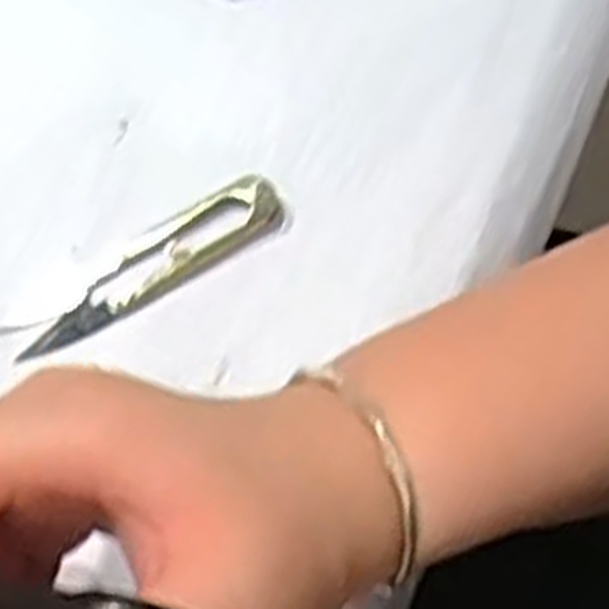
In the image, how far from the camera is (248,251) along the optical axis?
44.9 cm

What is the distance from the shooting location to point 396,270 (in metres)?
0.457

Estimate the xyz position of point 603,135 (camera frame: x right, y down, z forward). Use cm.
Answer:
(32.1, -18.2, 140.4)

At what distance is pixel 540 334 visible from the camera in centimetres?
36.8

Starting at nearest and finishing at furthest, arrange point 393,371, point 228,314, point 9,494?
point 9,494 < point 393,371 < point 228,314

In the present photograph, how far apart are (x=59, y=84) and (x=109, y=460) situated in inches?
8.14

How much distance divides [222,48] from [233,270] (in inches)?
3.31

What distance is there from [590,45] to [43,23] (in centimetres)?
20.3

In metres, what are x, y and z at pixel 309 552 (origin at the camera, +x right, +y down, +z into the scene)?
(0.001, 0.058, 0.315)

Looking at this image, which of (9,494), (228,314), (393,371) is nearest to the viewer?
(9,494)

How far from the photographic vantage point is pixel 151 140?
0.461 metres

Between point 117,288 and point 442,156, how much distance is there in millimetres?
127

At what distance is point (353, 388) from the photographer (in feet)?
1.166

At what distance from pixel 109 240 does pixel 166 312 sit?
35 mm

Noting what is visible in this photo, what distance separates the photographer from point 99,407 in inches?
11.90

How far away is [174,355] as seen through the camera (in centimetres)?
44.0

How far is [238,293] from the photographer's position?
1.460 feet

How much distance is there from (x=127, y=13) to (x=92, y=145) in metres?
0.051

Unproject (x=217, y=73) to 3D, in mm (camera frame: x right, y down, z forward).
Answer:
(-31, -84, 465)

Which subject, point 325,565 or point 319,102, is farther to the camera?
point 319,102

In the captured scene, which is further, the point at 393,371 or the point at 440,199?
the point at 440,199

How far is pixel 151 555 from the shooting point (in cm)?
29.8

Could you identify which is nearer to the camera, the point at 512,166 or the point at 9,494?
the point at 9,494
